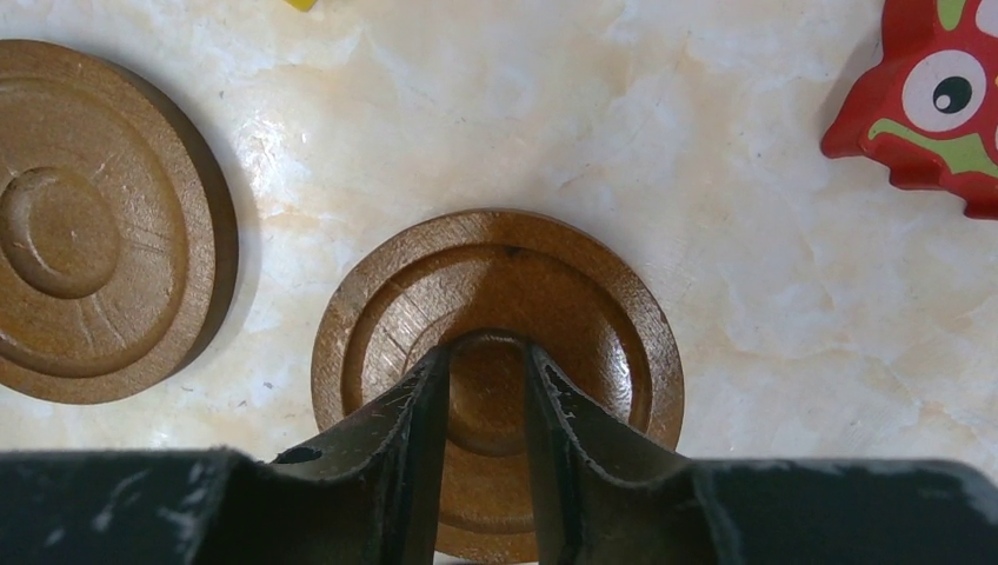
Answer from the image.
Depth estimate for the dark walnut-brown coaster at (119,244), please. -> Estimated at 156 mm.
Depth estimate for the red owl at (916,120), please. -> Estimated at 116 mm.
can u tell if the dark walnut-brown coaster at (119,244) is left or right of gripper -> The dark walnut-brown coaster at (119,244)? left.
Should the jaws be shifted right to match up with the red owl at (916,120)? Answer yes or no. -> yes
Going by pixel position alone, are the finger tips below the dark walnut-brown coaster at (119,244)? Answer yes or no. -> Yes.
